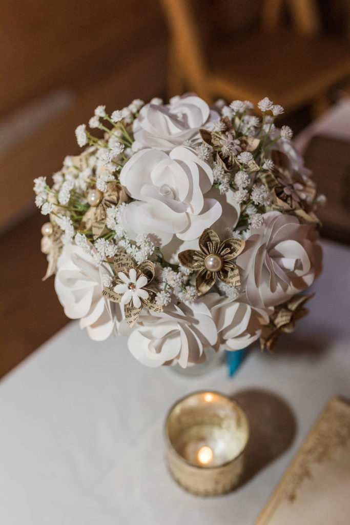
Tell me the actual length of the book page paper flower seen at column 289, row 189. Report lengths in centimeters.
From one end to the other, the book page paper flower seen at column 289, row 189 is roughly 6.8 centimeters.
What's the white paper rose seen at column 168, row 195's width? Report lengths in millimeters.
The white paper rose seen at column 168, row 195 measures 79 millimeters across.
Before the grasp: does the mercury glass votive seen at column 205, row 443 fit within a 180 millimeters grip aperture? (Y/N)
Y
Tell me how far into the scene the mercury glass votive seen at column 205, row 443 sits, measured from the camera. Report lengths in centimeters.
The estimated depth of the mercury glass votive seen at column 205, row 443 from the camera is 66.7 centimeters.
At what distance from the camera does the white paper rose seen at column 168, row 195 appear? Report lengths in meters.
Along the camera's viewing axis, the white paper rose seen at column 168, row 195 is 0.541 meters out.
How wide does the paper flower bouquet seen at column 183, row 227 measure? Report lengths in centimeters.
The paper flower bouquet seen at column 183, row 227 measures 21.7 centimeters across.
